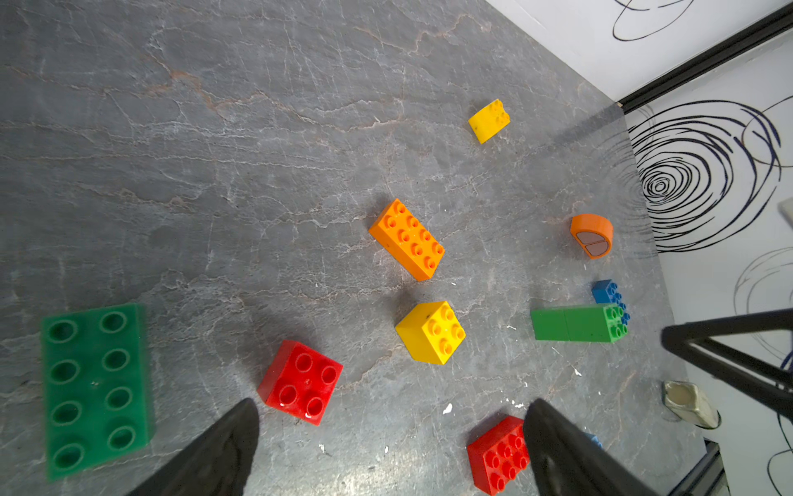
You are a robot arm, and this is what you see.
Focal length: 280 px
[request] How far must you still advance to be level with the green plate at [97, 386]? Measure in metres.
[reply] 0.021 m
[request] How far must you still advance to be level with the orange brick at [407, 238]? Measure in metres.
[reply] 0.146 m
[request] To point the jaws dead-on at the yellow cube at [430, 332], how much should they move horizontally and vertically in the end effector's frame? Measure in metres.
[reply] right 0.027 m, then down 0.051 m
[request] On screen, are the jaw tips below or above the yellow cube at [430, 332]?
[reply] below
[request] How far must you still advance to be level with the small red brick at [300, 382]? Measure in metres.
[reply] 0.040 m
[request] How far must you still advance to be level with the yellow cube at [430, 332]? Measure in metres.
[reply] 0.091 m
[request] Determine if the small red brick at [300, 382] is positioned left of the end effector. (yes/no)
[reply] yes
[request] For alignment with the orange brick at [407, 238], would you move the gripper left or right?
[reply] right
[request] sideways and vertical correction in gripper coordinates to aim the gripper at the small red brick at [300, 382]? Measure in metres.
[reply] left 0.050 m, then down 0.037 m
